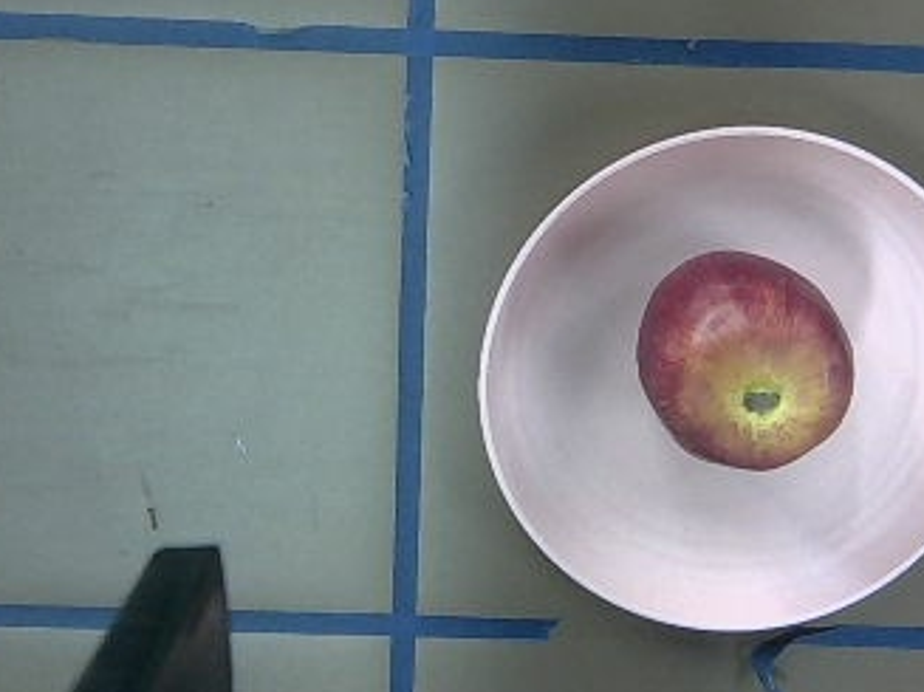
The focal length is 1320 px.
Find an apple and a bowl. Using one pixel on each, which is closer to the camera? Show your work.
Apple: pixel (744, 360), depth ~ 43.6 cm
Bowl: pixel (693, 543), depth ~ 52.1 cm
Compare the depths: 43.6 < 52.1
Closer to the camera: apple
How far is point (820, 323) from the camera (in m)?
0.441
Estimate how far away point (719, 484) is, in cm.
52.0
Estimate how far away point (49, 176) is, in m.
0.493
